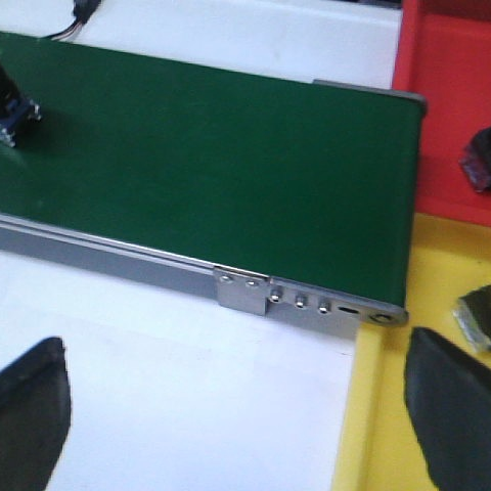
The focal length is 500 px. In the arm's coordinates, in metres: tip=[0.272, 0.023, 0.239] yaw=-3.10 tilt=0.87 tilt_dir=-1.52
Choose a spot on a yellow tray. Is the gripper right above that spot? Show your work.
Yellow tray: pixel (456, 256)
Spot straight below the gripper: (252, 464)
Offset right in the image: about 0.152 m
Offset up in the image: about 0.135 m
Image right, in the arm's axes = (cos(yaw), sin(yaw)) = (cos(-3.10), sin(-3.10)) = (-0.999, -0.042)
Image up, in the arm's axes = (-sin(yaw), cos(yaw)) = (0.042, -0.999)
Move = offset right * image right + offset up * image up = 0.152 * (-0.999, -0.042) + 0.135 * (0.042, -0.999) = (-0.146, -0.141) m
Target = tip + move = (0.272, 0.023) + (-0.146, -0.141) = (0.126, -0.118) m
Distance to move = sqrt((-0.146)^2 + (-0.141)^2) = 0.203 m
Lined up (within 0.02 m)? 0.203 >= 0.02, so no
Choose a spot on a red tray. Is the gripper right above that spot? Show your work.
Red tray: pixel (465, 50)
Spot straight below the gripper: (252, 464)
Offset right in the image: about 0.201 m
Offset up in the image: about 0.336 m
Image right, in the arm's axes = (cos(yaw), sin(yaw)) = (cos(-3.10), sin(-3.10)) = (-0.999, -0.042)
Image up, in the arm's axes = (-sin(yaw), cos(yaw)) = (0.042, -0.999)
Move = offset right * image right + offset up * image up = 0.201 * (-0.999, -0.042) + 0.336 * (0.042, -0.999) = (-0.187, -0.344) m
Target = tip + move = (0.272, 0.023) + (-0.187, -0.344) = (0.085, -0.321) m
Distance to move = sqrt((-0.187)^2 + (-0.344)^2) = 0.392 m
Lined up (within 0.02 m)? 0.392 >= 0.02, so no
